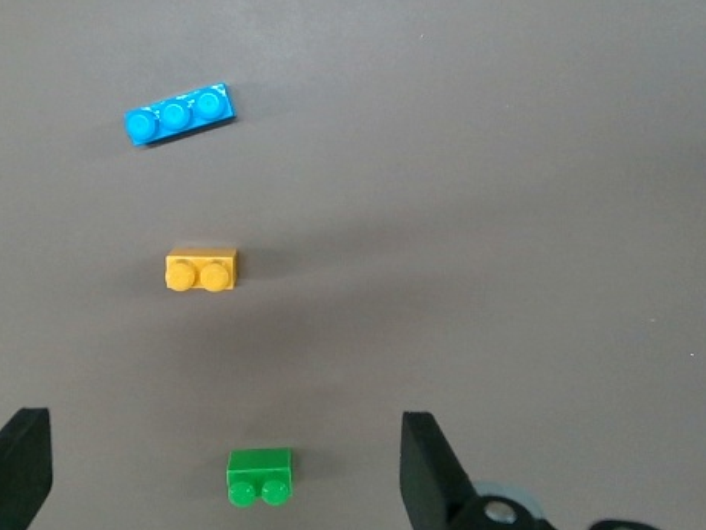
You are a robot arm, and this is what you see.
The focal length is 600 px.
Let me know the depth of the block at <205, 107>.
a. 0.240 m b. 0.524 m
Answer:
b.
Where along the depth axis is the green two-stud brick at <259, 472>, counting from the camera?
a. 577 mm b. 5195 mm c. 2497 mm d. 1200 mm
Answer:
a.
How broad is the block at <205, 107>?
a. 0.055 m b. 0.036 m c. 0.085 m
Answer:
b.
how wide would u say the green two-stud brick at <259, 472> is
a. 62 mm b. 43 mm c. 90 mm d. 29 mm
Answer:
a.
